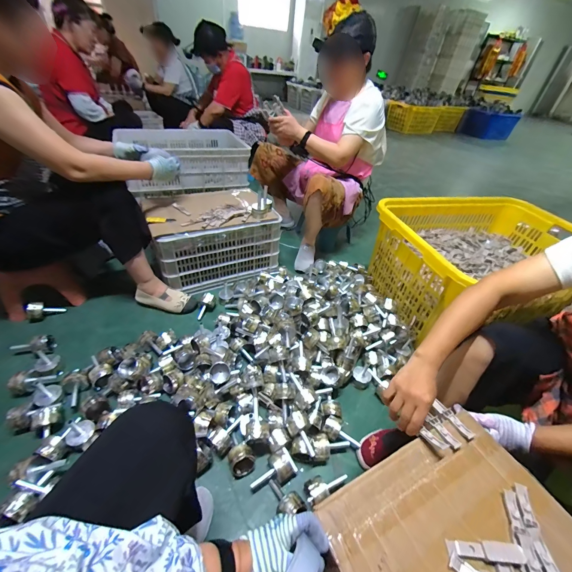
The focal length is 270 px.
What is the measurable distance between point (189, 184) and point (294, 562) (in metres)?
1.555

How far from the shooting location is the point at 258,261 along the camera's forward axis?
4.117 feet

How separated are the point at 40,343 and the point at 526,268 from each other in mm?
1352

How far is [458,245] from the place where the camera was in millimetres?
1213

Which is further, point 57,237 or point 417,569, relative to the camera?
point 57,237

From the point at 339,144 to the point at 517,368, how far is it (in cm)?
102.8

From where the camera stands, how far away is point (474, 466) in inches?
18.92

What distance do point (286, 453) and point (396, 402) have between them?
1.154 feet

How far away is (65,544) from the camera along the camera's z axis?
27.0 centimetres

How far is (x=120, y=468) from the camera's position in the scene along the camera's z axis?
0.369 meters

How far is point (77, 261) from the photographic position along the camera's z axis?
41.28 inches

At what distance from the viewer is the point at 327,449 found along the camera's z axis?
0.713 metres

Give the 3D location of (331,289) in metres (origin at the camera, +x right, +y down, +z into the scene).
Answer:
(0.178, 0.014, 1.072)

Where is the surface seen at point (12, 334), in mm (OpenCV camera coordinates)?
(-964, 172, 958)

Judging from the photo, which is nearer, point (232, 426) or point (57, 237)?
point (232, 426)

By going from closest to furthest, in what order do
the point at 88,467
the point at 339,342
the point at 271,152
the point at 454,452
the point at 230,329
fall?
the point at 88,467, the point at 454,452, the point at 339,342, the point at 230,329, the point at 271,152

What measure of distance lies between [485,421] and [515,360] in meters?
0.141

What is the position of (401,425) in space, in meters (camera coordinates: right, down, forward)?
(0.219, 0.264, 0.516)

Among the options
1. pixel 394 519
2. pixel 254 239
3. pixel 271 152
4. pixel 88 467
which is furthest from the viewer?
pixel 271 152

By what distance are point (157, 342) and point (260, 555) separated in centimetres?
71.0

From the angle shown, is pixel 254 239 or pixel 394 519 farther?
pixel 254 239

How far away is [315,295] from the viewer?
104.4 centimetres

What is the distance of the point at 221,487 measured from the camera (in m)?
0.678
